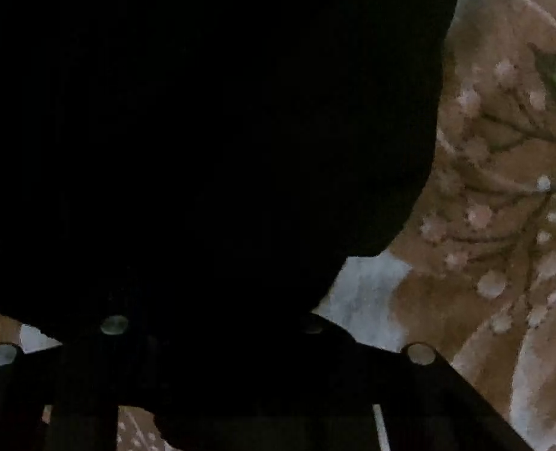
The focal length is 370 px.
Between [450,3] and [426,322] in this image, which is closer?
[450,3]

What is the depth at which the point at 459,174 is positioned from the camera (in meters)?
0.145

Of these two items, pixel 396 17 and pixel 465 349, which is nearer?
pixel 396 17

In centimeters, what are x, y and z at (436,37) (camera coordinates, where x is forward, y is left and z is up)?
(13.2, -7.1, 7.5)

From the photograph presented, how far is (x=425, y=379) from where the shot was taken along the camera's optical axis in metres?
0.078

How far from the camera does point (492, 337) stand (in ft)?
0.508

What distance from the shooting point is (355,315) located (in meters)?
0.171

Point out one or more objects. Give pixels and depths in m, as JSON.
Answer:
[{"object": "large dark garment", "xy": [166, 66], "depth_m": 0.132}]

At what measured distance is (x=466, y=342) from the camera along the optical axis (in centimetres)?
15.9

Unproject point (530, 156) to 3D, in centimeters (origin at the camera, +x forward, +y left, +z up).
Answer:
(13.4, -11.4, 2.5)

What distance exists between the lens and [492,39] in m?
0.126

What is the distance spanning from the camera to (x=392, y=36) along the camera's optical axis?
127 mm

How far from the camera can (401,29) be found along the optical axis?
0.413ft

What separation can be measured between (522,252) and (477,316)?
0.118 ft

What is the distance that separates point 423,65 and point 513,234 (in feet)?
0.280

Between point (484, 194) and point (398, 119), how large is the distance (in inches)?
2.05
